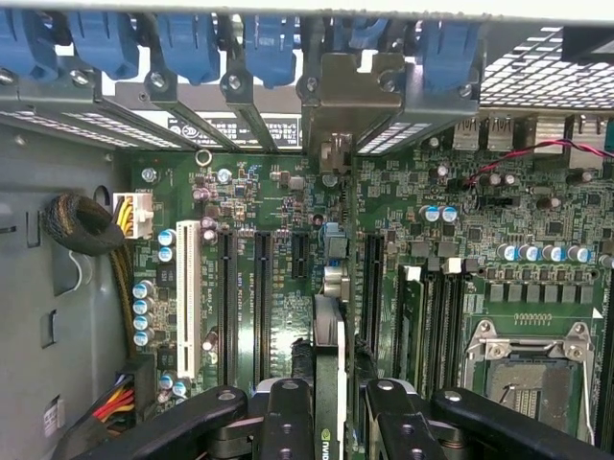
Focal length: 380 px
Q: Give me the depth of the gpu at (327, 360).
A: about 13.4 centimeters
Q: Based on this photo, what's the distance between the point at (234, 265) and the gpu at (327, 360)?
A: about 9.6 centimeters
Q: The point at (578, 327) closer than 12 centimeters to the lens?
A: nope
